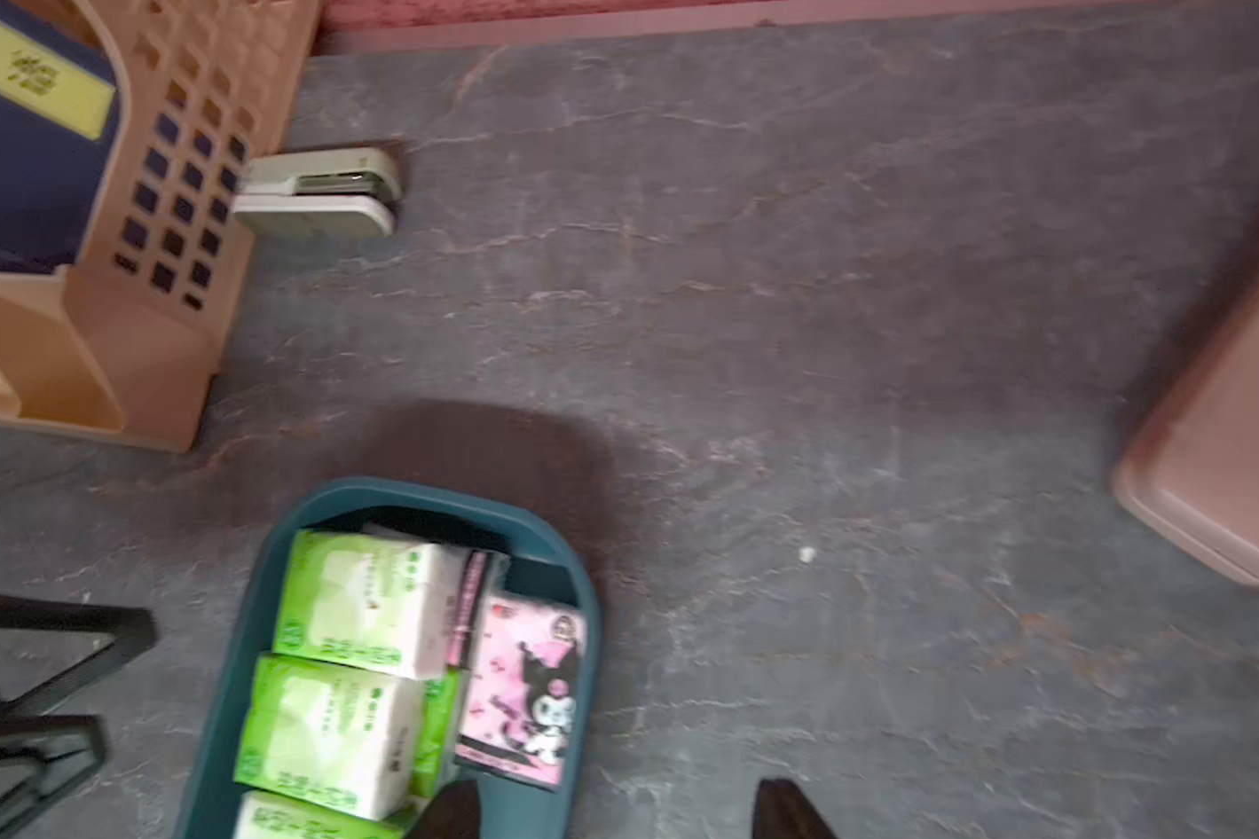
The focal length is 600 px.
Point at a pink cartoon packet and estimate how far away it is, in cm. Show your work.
Position in the image: (532, 635)
Endpoints: (469, 681), (575, 700)
Span in the image = √((575 - 469)² + (700 - 681)²) = 108 px
Physical span ≈ 4.9 cm
Distance from the camera = focal length × physical span / span in the image = 600 × 4.9 / 108 = 27.2 cm
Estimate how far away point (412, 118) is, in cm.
39.0
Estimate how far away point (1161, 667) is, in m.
0.242
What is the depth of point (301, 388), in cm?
36.6
